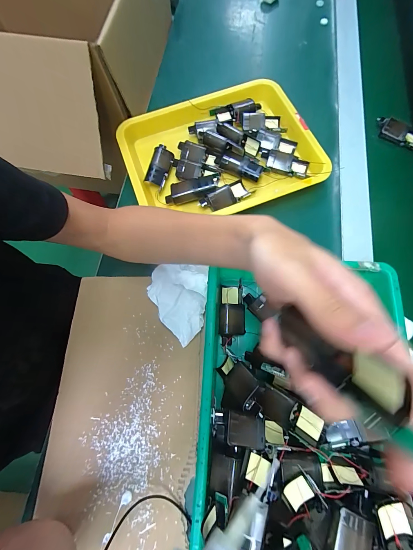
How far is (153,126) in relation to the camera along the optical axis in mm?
479

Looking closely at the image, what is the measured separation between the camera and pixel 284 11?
2.053 feet

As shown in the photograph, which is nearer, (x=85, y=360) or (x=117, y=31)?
(x=85, y=360)

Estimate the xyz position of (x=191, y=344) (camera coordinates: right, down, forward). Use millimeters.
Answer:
(-20, 101, 351)

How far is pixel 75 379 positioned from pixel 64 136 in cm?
38.8

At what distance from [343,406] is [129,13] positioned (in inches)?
33.75

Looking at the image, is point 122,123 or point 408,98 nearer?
point 122,123

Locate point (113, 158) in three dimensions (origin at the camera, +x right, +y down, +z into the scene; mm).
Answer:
(-211, -266, 561)

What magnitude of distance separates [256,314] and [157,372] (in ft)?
0.538

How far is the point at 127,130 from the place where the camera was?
1.543ft

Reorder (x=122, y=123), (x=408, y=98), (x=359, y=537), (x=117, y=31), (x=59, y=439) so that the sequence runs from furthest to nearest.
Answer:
(x=408, y=98), (x=117, y=31), (x=122, y=123), (x=59, y=439), (x=359, y=537)

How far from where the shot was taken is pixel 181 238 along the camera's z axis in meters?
0.251

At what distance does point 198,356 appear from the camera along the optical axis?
0.344m

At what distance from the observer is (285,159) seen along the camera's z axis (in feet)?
1.390

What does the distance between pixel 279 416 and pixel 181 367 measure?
14.1 cm

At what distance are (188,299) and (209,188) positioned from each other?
19.0cm

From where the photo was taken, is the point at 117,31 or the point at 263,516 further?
the point at 117,31

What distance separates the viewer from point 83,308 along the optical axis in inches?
14.99

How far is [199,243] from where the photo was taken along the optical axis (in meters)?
0.237

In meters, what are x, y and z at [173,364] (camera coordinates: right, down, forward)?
(-0.047, 0.128, 0.347)

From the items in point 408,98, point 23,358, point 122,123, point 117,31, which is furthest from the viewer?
point 408,98

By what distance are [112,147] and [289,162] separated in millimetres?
384

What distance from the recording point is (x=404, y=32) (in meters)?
0.884
